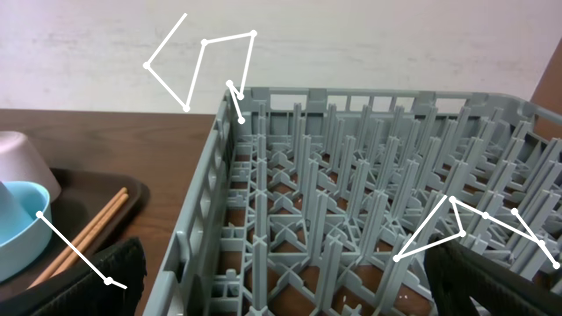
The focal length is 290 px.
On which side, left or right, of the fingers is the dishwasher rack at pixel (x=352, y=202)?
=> Right.
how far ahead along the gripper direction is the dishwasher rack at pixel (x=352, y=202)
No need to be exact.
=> Approximately 20 cm.
